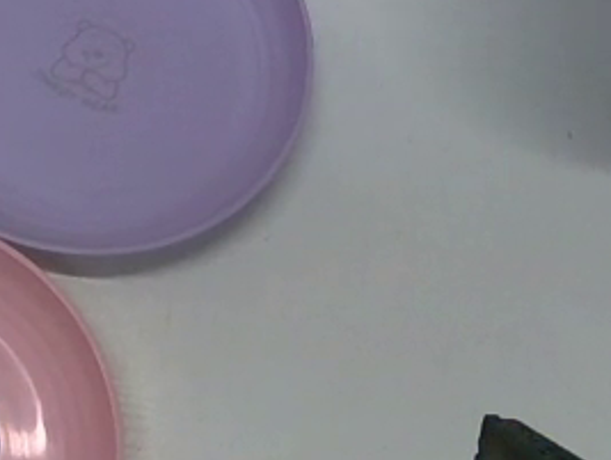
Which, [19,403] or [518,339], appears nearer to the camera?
[19,403]

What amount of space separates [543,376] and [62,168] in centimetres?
24.2

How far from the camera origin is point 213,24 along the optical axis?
43.7 centimetres

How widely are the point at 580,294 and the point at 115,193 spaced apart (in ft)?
0.751

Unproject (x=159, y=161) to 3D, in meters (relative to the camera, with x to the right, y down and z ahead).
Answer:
(-0.066, -0.030, 0.409)

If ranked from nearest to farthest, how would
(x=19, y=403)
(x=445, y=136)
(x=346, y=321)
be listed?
(x=19, y=403)
(x=346, y=321)
(x=445, y=136)

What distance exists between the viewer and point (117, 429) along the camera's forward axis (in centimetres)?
34.9

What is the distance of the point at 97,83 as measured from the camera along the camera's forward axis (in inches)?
16.27

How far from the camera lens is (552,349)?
43.3cm

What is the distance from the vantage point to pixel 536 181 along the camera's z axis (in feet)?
1.505

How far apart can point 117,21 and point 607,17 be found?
0.260 meters

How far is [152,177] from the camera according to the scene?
0.406 metres

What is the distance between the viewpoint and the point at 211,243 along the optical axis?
406mm

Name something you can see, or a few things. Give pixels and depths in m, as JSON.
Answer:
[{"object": "lilac plate", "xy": [85, 35], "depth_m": 0.419}]

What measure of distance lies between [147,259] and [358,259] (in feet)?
0.319

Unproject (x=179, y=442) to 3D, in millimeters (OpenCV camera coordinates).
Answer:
(-54, 91, 375)

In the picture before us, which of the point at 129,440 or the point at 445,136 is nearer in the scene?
the point at 129,440

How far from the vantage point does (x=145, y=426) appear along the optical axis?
0.373 m
